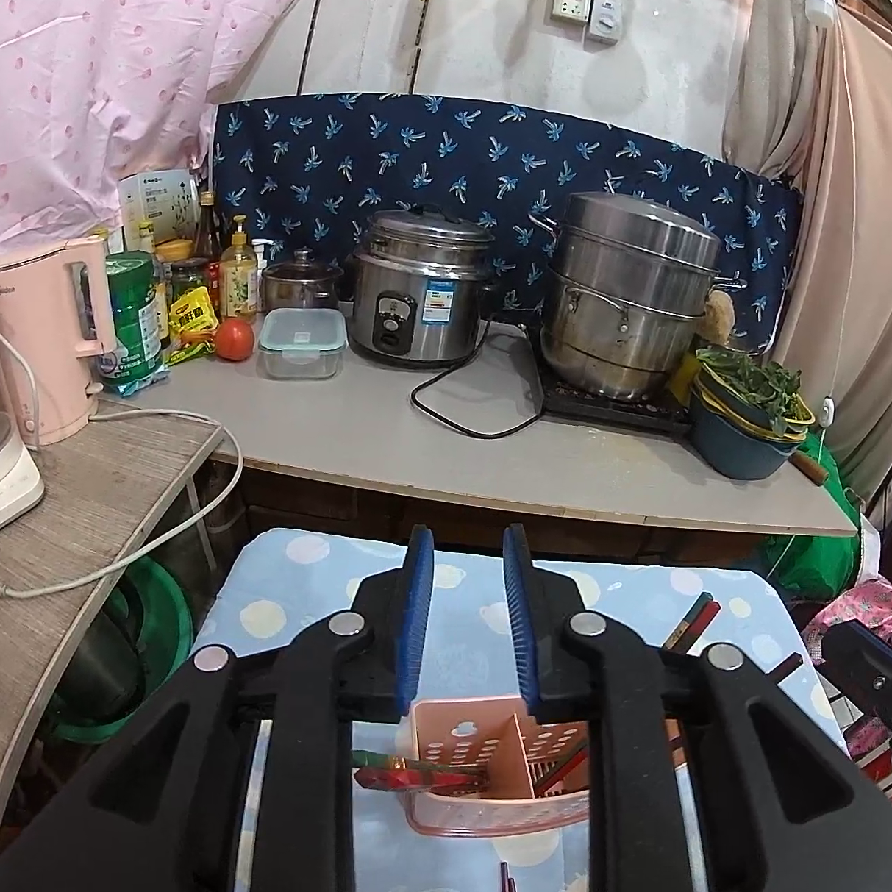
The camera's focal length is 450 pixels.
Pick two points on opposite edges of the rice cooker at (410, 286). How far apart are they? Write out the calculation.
Physical size ≈ 23.8 cm
Endpoints: (356, 283), (490, 291)
Apparent size = √((490 - 356)² + (291 - 283)²) = 134 px
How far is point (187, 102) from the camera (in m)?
0.639
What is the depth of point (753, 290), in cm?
87.2
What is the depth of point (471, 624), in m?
0.417
